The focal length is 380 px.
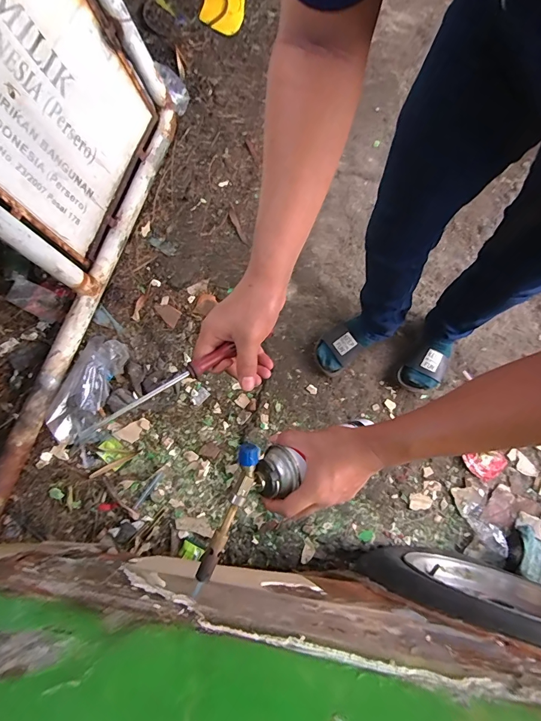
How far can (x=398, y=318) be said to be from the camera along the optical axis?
0.960 m

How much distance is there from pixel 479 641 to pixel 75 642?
18.28 inches

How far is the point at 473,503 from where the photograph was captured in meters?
0.982

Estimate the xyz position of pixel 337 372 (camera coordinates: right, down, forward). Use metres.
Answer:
(0.186, 0.034, 1.038)

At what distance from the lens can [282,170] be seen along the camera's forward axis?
36.4 cm

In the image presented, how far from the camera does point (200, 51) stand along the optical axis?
1.285 m

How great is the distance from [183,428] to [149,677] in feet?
2.542

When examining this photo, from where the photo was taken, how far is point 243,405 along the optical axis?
103.6cm

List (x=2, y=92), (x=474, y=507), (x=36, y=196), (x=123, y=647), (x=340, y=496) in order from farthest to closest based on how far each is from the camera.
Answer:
(x=474, y=507) → (x=36, y=196) → (x=2, y=92) → (x=340, y=496) → (x=123, y=647)

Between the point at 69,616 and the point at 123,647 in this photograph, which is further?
the point at 69,616

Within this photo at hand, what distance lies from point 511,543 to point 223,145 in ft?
4.569

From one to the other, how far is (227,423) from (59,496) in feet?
1.483

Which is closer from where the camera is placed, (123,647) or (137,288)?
(123,647)

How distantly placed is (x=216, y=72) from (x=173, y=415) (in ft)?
3.807

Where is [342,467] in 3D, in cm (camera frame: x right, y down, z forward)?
(7.6, 11.3, 39.6)

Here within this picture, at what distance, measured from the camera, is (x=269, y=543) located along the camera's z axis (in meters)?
0.945

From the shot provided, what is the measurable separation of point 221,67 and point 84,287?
926 mm

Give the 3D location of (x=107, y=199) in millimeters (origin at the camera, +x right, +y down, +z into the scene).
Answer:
(-445, -438, 1024)

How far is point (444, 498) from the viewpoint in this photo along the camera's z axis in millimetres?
1006

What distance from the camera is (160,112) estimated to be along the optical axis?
111.6 cm

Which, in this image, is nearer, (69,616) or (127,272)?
(69,616)

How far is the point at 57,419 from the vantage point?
0.948 m

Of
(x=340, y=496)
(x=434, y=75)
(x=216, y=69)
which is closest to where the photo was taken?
(x=340, y=496)
